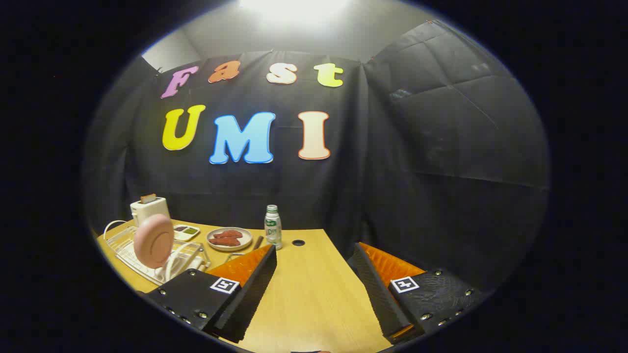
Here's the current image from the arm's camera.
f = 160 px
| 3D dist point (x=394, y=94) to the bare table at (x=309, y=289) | 99.4 cm |
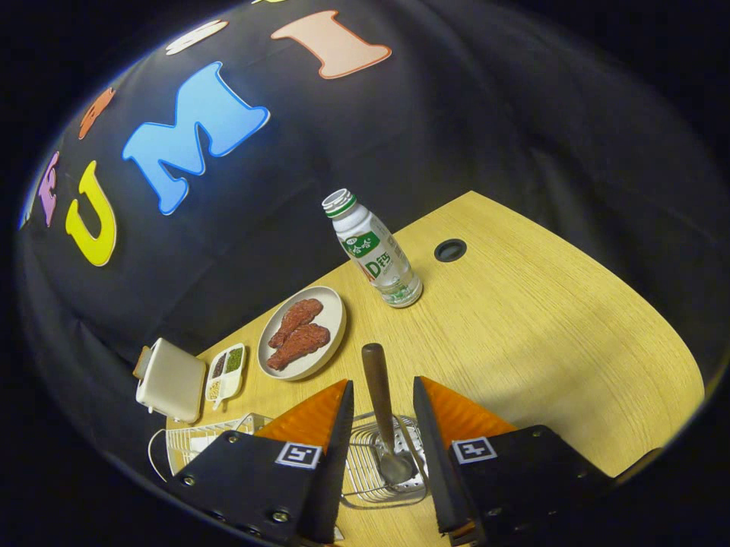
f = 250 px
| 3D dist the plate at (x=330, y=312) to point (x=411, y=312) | 15.7 cm |
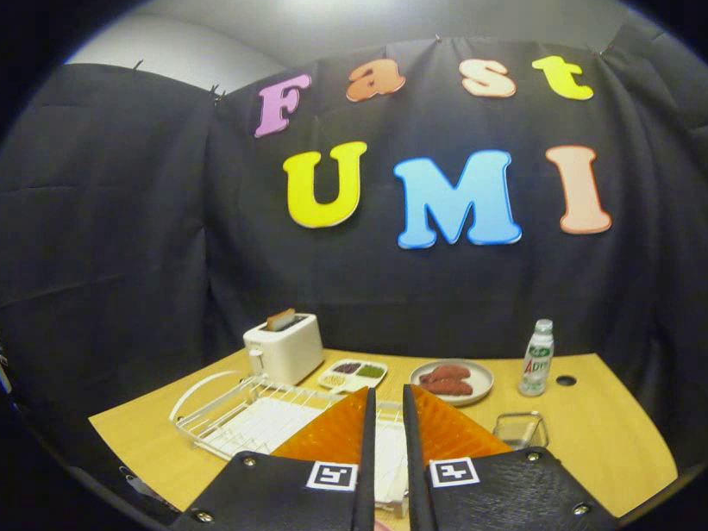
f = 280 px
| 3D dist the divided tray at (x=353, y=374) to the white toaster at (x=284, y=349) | 19.5 cm |
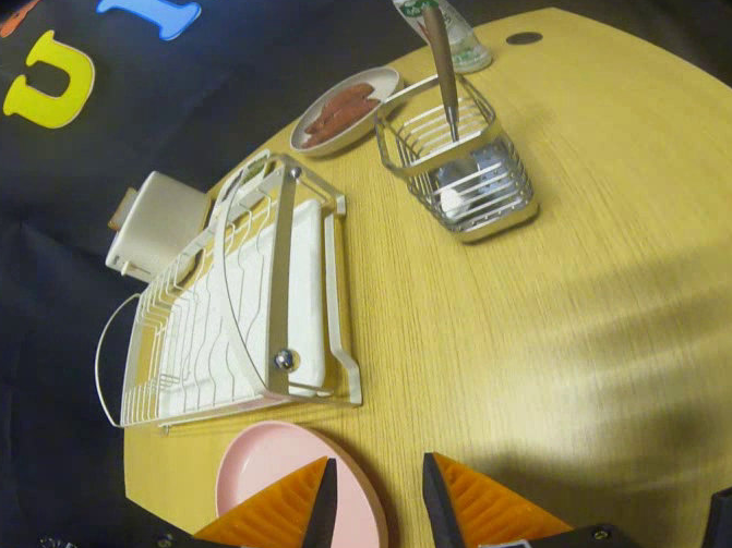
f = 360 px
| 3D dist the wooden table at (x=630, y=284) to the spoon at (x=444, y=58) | 19.9 cm |
